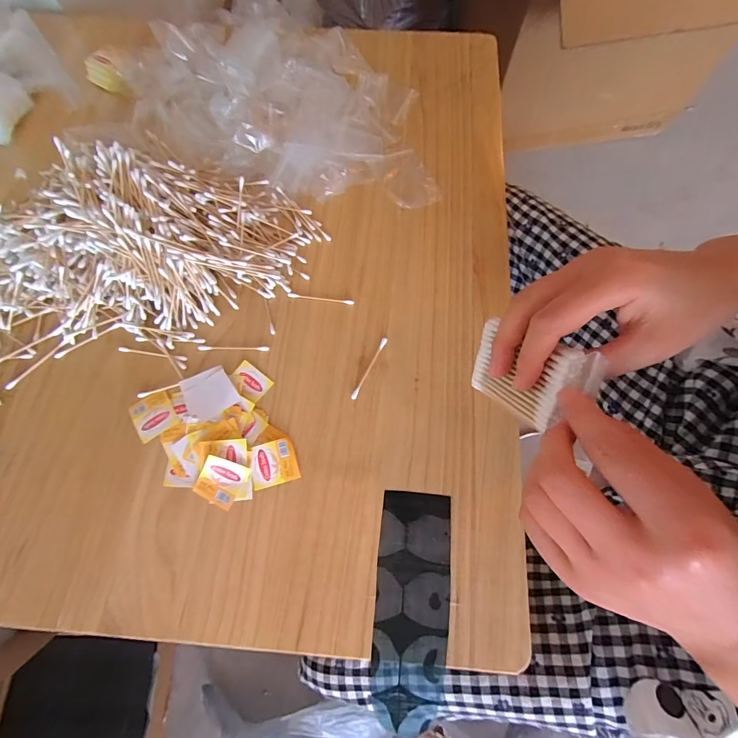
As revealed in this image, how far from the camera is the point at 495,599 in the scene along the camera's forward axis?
0.30m

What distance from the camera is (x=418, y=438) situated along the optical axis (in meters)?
0.35

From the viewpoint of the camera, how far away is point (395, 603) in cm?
30.4

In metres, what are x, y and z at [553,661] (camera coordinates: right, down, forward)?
(0.150, 0.238, 0.298)

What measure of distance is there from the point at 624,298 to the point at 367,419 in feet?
0.75

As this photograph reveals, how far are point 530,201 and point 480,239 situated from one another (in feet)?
0.30

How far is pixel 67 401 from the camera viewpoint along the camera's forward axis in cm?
36.5

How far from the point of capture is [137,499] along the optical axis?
336mm

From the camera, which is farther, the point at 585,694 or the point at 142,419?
the point at 142,419

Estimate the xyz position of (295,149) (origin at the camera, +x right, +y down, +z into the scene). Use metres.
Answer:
(-0.088, -0.265, 0.444)

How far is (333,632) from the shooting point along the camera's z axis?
0.30 m

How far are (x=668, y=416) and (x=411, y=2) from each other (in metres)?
1.44

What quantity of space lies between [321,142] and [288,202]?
0.09 metres

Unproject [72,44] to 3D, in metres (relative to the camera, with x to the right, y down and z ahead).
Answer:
(-0.475, -0.520, 0.588)

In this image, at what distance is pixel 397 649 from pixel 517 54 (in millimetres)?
1253

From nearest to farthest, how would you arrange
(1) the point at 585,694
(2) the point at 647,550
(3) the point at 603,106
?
(2) the point at 647,550 < (1) the point at 585,694 < (3) the point at 603,106

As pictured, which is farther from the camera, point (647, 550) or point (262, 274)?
point (262, 274)

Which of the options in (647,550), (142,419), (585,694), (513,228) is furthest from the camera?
(513,228)

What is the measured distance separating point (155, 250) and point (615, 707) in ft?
1.81

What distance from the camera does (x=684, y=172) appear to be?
4.454 feet

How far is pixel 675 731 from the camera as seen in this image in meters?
0.25

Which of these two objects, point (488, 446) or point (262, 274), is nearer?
point (488, 446)

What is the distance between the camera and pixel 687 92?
1.20 meters
